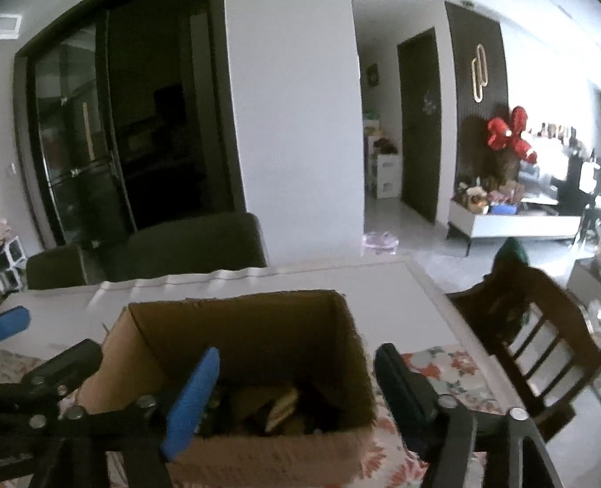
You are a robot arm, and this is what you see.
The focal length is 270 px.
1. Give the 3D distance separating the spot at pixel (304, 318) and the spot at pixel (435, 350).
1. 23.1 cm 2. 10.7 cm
1
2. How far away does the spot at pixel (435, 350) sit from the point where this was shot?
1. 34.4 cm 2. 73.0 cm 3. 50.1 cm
1
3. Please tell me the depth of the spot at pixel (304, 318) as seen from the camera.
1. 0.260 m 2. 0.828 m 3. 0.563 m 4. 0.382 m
1
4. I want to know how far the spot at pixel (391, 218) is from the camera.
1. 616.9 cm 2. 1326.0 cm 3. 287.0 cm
3
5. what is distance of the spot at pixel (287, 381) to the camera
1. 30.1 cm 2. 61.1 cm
1
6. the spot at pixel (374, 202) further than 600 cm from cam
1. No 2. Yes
1
